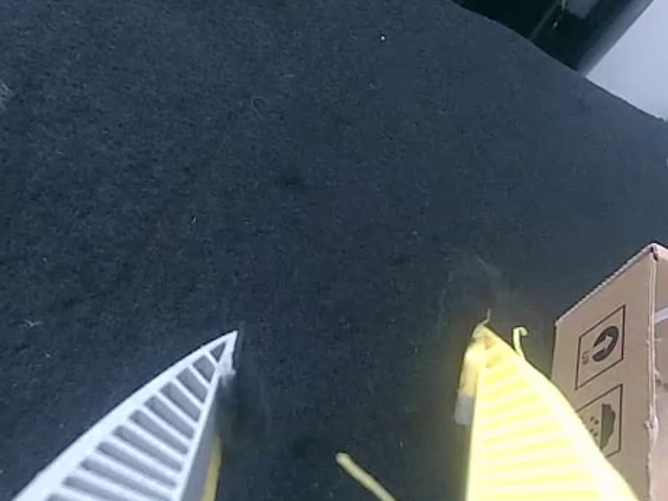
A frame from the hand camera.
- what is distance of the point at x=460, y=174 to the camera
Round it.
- It's 0.28 m away.
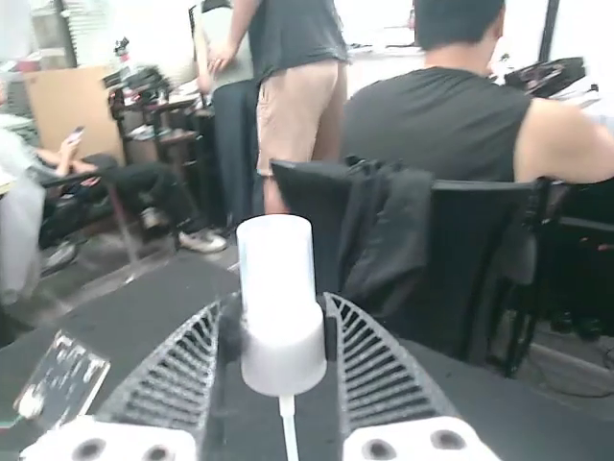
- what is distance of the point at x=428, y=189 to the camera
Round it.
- It's 0.65 m away.
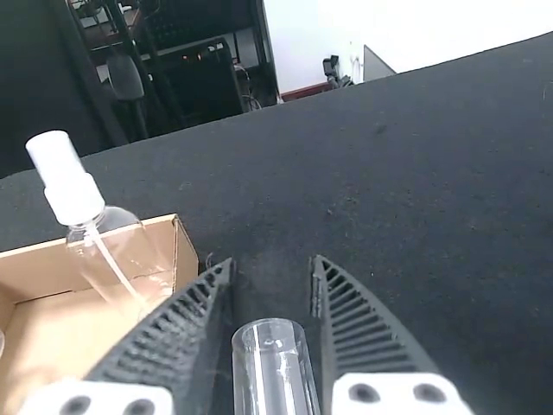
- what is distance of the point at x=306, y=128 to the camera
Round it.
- It's 0.37 m away.
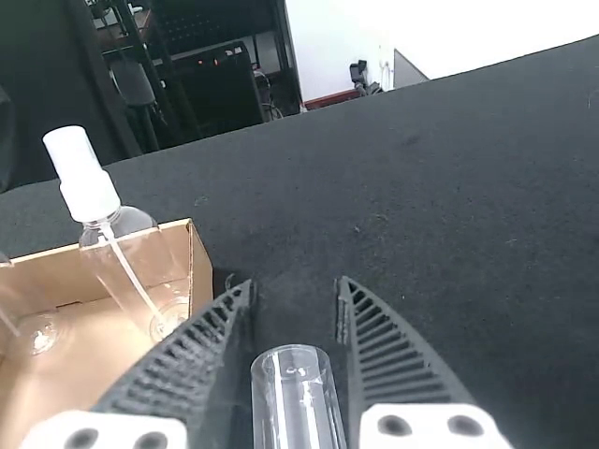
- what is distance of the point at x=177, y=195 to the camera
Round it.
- It's 0.37 m away.
